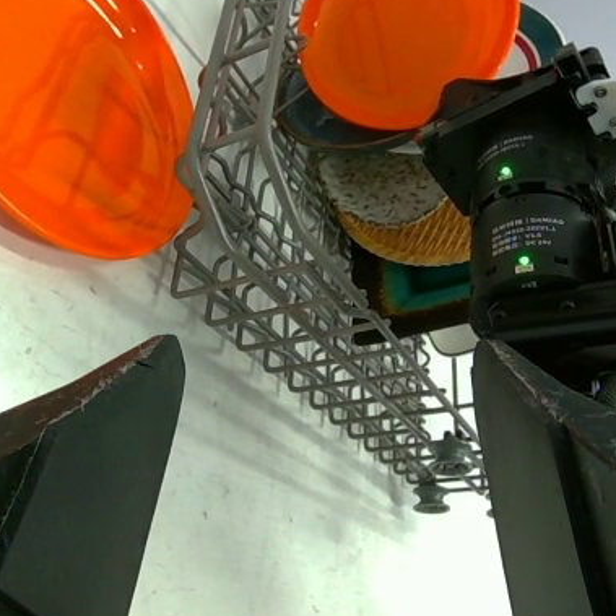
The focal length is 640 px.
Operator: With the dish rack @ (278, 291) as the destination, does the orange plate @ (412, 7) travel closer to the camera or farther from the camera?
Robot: Closer
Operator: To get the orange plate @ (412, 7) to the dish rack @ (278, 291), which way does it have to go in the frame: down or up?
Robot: Down
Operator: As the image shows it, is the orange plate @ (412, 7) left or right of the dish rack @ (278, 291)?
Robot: Right
